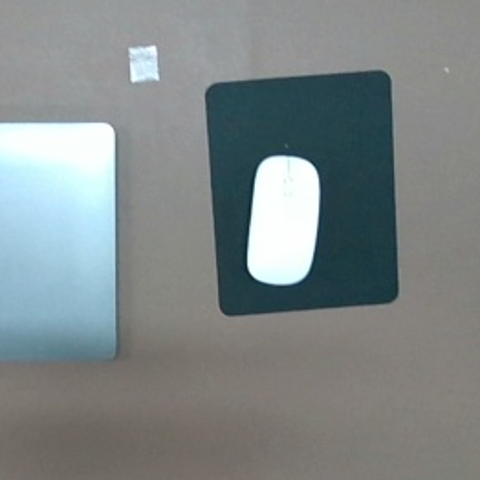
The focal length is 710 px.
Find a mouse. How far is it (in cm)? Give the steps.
Location: (286, 193)
Endpoints: (277, 285), (290, 156)
Size in pixels = sqrt((290 - 277)^2 + (285 - 156)^2) = 130 px
Physical size: about 11.6 cm
Depth = focal length * physical size / size in pixels = 710 * 11.6 / 130 = 63.4 cm
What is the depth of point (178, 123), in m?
0.625
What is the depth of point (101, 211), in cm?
62.6
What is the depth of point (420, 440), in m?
0.663
